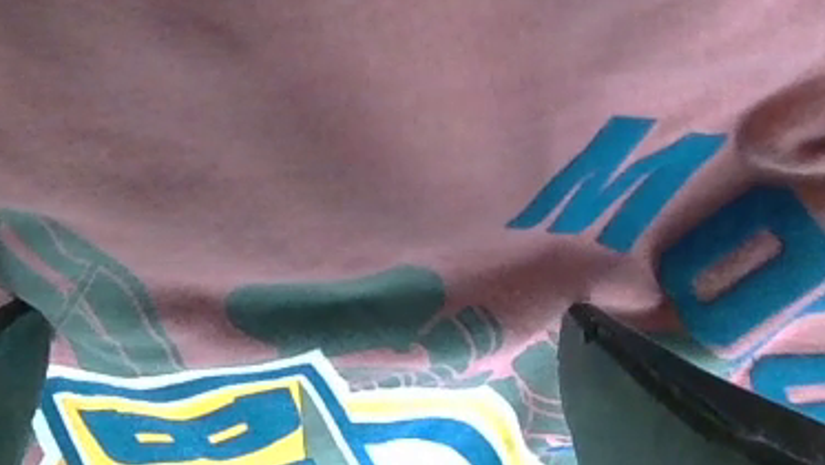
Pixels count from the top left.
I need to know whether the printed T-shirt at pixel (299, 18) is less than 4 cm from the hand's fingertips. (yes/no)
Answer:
No.
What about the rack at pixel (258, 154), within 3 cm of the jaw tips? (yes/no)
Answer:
Not found.
